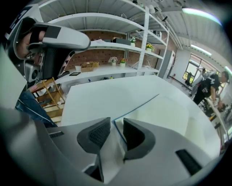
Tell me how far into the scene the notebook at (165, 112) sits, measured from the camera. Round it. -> about 13 cm
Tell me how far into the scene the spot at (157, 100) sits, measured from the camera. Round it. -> about 18 cm
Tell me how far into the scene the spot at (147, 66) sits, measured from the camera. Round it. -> about 146 cm
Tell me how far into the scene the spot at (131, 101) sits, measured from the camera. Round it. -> about 17 cm
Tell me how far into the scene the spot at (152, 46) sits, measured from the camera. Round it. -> about 86 cm
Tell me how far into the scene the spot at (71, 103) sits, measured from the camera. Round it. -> about 14 cm
